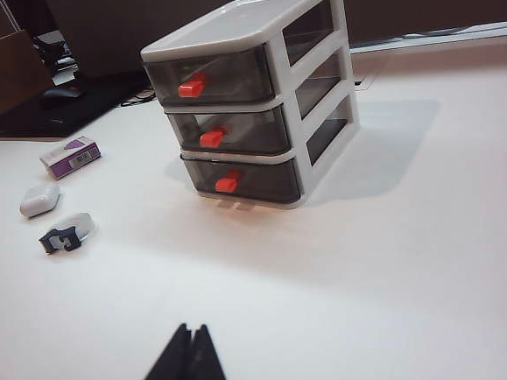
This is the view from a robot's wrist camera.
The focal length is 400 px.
Question: Is the closest approach of the TCP's axis to the drawer at column 272, row 183 within 2 in?
Answer: nope

Question: What is the distance between the camera and the drawer at column 272, row 183? Answer in a sentence.
Answer: Measured from the camera, the drawer at column 272, row 183 is 14.0 in away.

